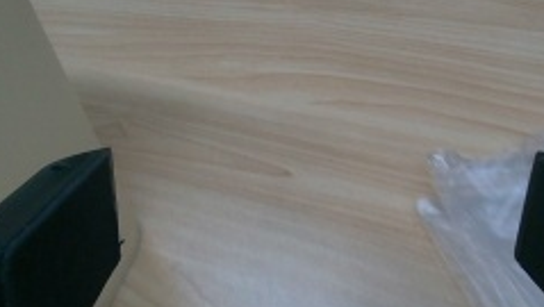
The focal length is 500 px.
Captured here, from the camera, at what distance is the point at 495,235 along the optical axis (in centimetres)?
18.1

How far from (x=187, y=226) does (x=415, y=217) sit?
9.2 cm

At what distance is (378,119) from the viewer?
0.23 m

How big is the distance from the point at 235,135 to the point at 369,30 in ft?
0.34

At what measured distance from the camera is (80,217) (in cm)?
8.0

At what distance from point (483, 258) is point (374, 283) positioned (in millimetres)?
40

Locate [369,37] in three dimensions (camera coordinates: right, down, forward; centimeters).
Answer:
(5.5, -6.5, 27.8)

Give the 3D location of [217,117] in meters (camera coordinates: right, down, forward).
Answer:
(-0.028, -0.019, 0.252)

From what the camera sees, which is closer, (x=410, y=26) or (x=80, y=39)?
(x=410, y=26)

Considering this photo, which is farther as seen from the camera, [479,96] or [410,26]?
[410,26]

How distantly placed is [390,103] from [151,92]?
0.13 m

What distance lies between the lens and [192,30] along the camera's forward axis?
314 mm

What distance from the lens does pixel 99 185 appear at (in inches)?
3.40

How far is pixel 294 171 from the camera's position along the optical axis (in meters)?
0.22

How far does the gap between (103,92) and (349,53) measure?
0.14 m

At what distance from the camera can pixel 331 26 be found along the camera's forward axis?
0.29m

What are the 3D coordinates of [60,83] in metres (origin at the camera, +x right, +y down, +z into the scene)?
(-0.072, -0.024, 0.167)

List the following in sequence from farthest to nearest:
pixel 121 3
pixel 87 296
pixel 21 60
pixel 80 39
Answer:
1. pixel 121 3
2. pixel 80 39
3. pixel 21 60
4. pixel 87 296

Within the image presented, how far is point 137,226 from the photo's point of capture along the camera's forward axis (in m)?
0.21

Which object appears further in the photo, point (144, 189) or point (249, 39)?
point (249, 39)

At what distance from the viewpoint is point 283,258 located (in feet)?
0.62

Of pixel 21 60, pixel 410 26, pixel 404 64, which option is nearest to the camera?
pixel 21 60
